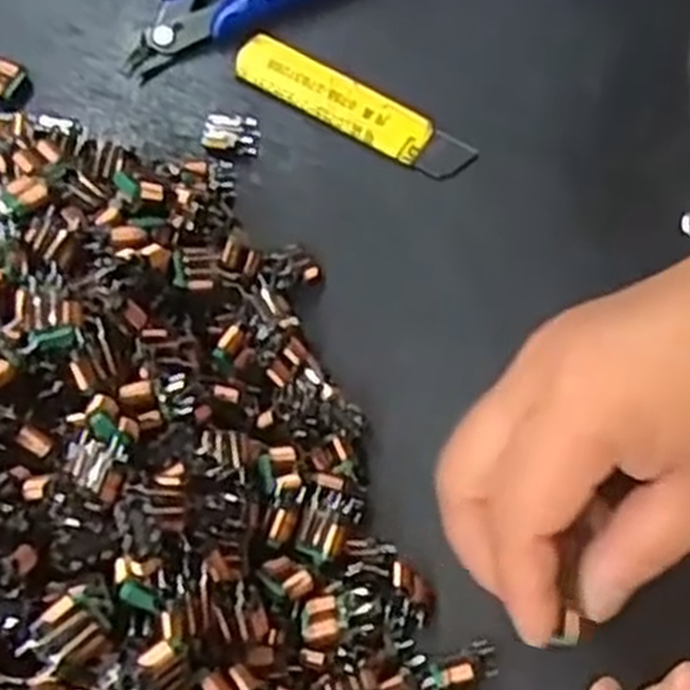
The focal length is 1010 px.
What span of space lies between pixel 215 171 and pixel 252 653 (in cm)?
17.6

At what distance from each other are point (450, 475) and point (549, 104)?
172 millimetres

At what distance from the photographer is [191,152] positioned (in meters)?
0.386

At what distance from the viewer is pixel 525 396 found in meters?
0.266

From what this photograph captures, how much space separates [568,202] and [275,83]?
12.0 centimetres

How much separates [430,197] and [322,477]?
0.115 meters

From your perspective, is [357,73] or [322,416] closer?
[322,416]

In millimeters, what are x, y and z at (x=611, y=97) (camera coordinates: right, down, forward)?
(102, -95, 380)

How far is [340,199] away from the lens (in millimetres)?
374

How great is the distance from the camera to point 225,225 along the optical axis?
36.0 cm

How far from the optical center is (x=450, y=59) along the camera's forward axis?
0.389 m

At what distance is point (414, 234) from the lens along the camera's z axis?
367mm

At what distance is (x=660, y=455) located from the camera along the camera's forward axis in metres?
0.255

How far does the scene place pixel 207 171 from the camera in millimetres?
376

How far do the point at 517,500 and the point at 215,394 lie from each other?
10.8 cm

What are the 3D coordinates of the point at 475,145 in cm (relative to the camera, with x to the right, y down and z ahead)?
(4.9, -7.5, 37.8)

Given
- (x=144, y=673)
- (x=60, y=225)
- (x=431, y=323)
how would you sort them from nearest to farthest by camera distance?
(x=144, y=673)
(x=60, y=225)
(x=431, y=323)

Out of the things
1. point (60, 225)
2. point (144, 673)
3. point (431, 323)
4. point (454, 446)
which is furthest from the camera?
point (431, 323)

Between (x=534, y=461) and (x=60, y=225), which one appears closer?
(x=534, y=461)

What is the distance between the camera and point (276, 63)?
15.45 inches

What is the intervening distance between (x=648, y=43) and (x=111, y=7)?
0.211 metres

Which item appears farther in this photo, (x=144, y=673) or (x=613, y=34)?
(x=613, y=34)

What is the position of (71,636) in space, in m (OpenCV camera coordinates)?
(-0.064, 0.069, 0.245)
